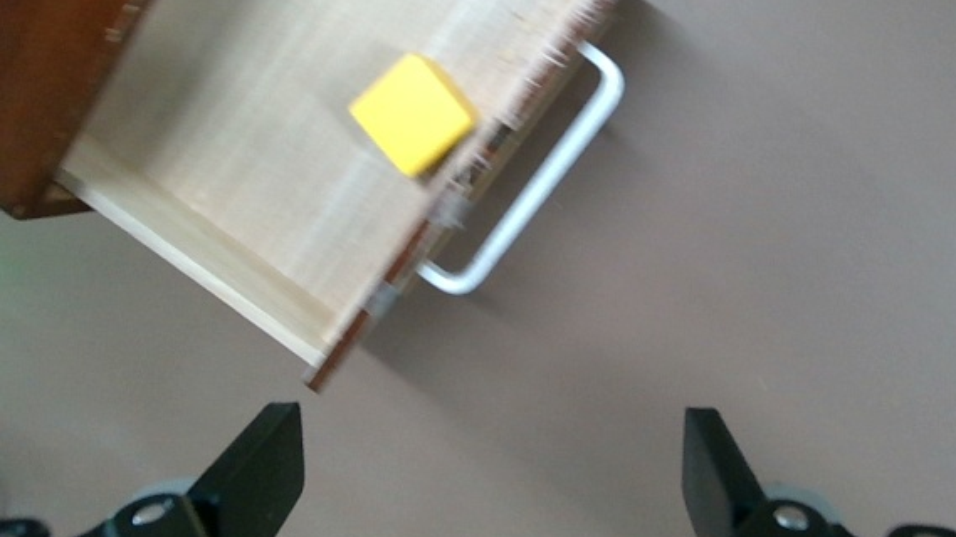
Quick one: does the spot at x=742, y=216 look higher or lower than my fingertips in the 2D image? higher
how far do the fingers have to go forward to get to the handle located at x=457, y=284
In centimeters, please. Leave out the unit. 21.8
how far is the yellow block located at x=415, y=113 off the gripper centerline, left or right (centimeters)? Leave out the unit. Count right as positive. -5.6
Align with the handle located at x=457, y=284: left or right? left
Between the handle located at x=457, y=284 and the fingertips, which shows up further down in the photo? the fingertips
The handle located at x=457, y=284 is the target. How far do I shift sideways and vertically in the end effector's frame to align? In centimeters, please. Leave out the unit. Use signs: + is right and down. -3.7, 2.3
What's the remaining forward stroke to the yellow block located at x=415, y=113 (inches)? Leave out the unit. 7.9
